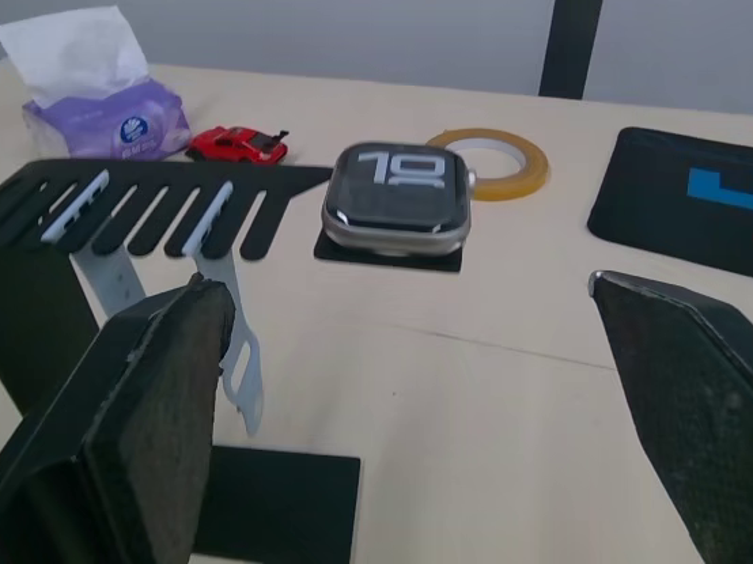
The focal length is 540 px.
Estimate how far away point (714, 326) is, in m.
0.070
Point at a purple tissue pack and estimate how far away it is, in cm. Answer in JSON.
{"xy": [139, 122], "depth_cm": 48.9}
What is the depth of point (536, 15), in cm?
68.0
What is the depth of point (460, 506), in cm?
24.7
